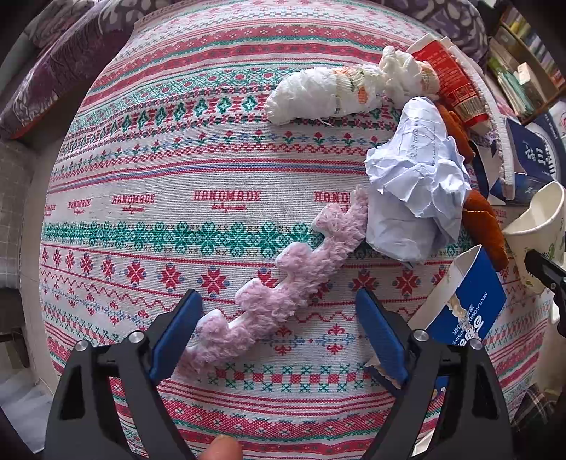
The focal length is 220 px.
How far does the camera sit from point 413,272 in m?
0.105

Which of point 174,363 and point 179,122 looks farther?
point 179,122

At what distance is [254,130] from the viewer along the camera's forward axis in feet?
0.394

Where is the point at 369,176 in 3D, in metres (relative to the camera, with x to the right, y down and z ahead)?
(0.042, -0.027, 0.091)

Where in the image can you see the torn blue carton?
[467,304]

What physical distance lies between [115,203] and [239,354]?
125 mm

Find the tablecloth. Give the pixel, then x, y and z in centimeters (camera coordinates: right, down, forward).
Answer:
[177, 177], at (-6.1, -3.4, 11.8)

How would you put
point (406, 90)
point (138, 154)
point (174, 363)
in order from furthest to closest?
point (138, 154), point (406, 90), point (174, 363)

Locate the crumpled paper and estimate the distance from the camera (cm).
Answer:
(417,198), 7.7 cm

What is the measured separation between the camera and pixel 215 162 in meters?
0.119

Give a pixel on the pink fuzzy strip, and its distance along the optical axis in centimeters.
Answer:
(283, 283), 10.3 centimeters

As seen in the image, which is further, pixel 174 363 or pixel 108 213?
pixel 108 213

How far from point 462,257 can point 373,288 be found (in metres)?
0.069

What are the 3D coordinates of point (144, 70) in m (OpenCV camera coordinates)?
(-0.131, -0.160, 0.136)

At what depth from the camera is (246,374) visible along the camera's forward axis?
0.328 feet

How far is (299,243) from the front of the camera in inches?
4.00

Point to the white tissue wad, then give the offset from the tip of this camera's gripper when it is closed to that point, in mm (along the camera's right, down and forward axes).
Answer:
[325,96], offset (27, -112, -28)

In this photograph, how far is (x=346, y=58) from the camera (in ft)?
0.414

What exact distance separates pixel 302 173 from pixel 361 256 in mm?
54

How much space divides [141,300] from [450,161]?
0.579 ft

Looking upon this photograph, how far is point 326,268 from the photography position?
0.100 metres

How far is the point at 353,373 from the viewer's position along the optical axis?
97mm
